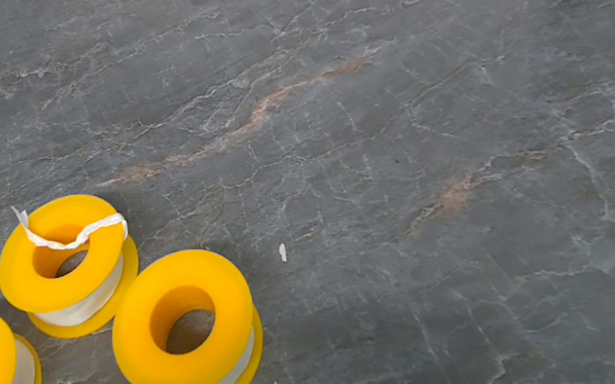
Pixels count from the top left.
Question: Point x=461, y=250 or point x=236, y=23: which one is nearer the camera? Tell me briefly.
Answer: Point x=461, y=250 is closer.

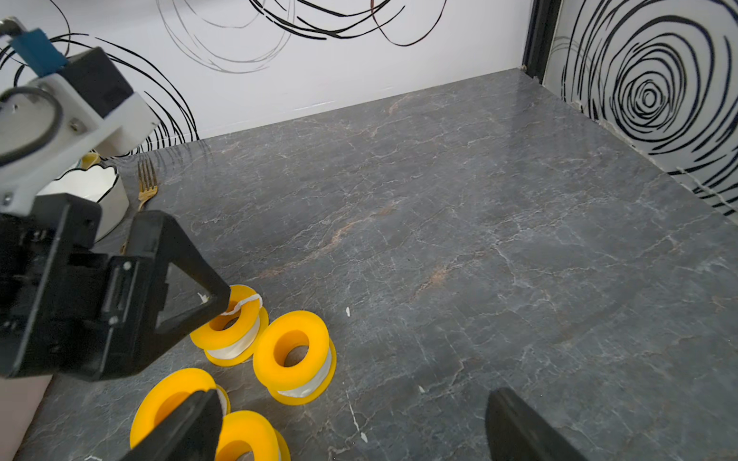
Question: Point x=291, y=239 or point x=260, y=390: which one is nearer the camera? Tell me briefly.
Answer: Point x=260, y=390 is closer.

